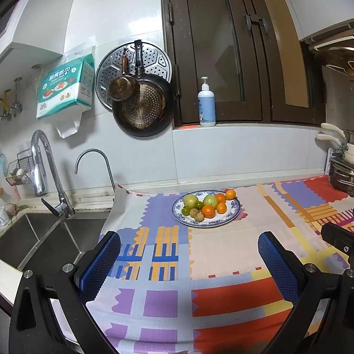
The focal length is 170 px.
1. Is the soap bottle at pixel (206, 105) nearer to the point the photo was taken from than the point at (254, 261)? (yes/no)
No
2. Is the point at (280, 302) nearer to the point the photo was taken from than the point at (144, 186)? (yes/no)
Yes
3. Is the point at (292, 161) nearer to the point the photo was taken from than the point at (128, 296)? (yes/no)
No
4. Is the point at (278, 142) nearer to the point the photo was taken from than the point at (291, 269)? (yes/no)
No
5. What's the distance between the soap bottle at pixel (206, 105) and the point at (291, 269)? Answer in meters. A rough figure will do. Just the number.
0.57
